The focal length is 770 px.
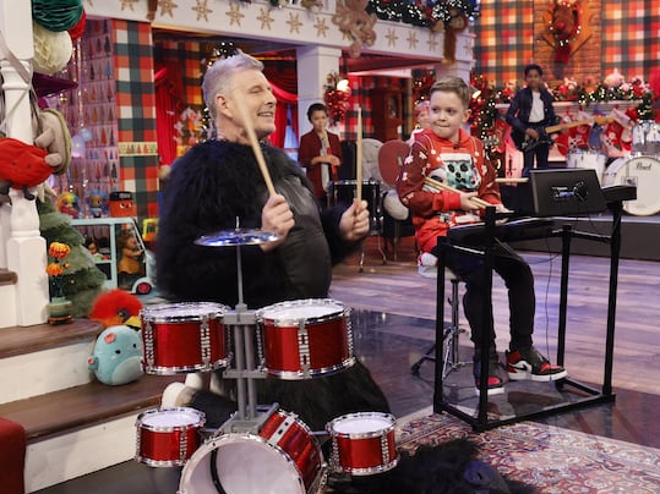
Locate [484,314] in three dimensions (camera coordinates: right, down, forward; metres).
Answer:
(0.59, 0.26, 2.94)

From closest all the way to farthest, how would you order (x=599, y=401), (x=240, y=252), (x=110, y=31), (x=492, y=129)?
(x=240, y=252)
(x=599, y=401)
(x=110, y=31)
(x=492, y=129)

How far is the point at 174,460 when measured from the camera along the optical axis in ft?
6.66

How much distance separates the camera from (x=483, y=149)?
359 cm

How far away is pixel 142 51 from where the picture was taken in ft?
22.8

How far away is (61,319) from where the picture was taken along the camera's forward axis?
10.6 feet

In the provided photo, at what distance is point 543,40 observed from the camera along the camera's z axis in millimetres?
12214

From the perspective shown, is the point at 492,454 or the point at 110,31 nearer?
the point at 492,454

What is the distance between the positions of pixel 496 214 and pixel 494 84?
33.8 ft

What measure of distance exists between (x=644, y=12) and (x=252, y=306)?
11.2 metres

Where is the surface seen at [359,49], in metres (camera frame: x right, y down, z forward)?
(0.33, -2.22, 8.61)

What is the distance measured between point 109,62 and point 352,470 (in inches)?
222

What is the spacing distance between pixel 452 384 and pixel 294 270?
1.54 meters

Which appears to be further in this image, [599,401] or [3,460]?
[599,401]

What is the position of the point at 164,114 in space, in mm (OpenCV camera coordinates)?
(-2360, -1906, 11207)

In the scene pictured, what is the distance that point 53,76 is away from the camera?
13.0 ft

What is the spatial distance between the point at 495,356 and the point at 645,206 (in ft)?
16.9

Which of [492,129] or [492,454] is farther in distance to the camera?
[492,129]

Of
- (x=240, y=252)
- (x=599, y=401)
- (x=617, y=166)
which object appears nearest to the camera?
(x=240, y=252)

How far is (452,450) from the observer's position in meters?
2.51

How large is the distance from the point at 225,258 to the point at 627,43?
1122cm

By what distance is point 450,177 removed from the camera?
3.37 m

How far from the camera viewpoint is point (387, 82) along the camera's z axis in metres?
14.2
